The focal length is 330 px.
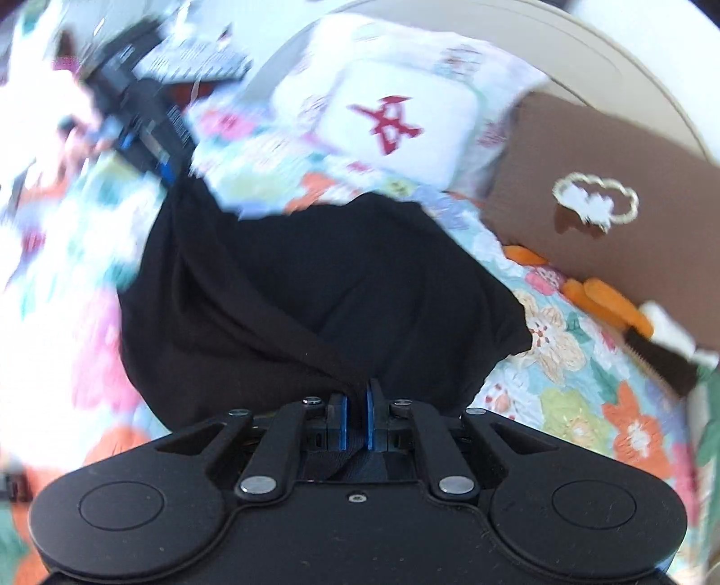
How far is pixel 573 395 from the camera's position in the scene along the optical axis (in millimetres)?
346

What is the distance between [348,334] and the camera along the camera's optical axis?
0.312 meters

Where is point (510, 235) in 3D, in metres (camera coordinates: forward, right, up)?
(0.549, 0.278, 0.138)

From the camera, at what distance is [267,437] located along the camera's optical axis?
76 millimetres

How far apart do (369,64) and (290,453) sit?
30.77 inches

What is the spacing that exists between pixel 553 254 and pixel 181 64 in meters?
1.367

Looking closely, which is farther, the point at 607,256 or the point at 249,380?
the point at 607,256

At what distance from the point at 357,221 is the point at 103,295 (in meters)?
0.325

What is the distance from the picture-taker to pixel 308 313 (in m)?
0.315

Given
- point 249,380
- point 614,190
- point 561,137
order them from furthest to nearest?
1. point 561,137
2. point 614,190
3. point 249,380

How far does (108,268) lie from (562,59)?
874 mm

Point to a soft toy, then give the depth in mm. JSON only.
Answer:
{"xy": [630, 315], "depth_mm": 412}

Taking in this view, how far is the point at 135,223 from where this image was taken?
0.340 metres

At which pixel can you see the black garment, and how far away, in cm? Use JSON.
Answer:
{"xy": [314, 279], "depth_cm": 34.9}

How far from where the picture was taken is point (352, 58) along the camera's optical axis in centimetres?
65.2

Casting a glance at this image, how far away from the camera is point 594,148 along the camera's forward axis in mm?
421

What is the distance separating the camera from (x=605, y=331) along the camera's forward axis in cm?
45.0

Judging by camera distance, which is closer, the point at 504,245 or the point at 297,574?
the point at 297,574

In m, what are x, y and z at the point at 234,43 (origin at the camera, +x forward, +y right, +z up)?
(1.012, -0.520, 1.141)
